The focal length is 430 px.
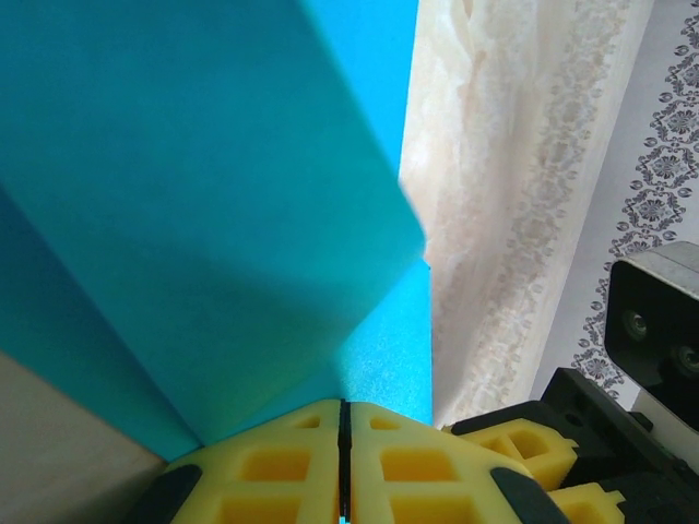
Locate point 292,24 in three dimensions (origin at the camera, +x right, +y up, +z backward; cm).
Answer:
(-0.7, 3.5, -6.1)

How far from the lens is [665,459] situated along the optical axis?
0.138 m

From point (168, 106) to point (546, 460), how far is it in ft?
0.470

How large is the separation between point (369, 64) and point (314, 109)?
18mm

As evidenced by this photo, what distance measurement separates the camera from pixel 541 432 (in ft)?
0.467

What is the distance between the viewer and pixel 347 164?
0.083m

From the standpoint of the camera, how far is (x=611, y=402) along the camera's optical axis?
15.8cm

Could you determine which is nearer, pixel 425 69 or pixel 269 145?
pixel 269 145

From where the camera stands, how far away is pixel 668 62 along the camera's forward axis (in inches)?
22.15

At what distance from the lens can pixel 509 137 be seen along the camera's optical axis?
16.8cm

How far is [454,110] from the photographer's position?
0.387 ft

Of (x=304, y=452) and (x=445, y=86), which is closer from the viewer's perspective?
(x=304, y=452)

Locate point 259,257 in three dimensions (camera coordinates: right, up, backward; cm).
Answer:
(-1.3, 0.1, -6.9)

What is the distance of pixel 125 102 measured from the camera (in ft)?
0.149

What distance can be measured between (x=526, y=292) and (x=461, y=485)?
0.276m

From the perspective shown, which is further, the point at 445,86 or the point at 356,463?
the point at 445,86

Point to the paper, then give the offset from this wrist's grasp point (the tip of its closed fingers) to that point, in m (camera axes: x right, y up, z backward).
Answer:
(220, 197), offset (-0.018, 0.044, 0.035)
